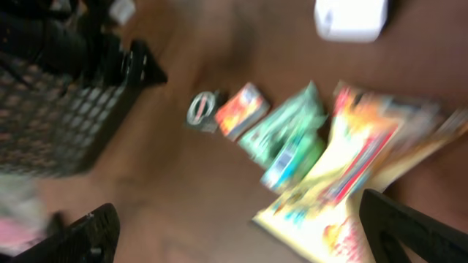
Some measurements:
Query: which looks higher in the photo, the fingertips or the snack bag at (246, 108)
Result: The snack bag at (246, 108) is higher in the photo.
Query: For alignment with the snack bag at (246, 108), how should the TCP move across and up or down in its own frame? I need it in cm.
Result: The sideways and vertical offset from the gripper's axis to the snack bag at (246, 108) is 2.0 cm to the right and 4.8 cm down.
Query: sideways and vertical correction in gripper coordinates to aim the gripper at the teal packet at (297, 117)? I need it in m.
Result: Shift 0.082 m to the right and 0.038 m down.
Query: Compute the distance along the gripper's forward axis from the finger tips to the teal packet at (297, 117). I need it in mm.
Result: 208 mm along the approach axis.
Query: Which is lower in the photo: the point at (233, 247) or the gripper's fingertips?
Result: The point at (233, 247) is lower in the photo.
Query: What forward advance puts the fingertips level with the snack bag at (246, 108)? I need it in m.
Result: 0.270 m more.
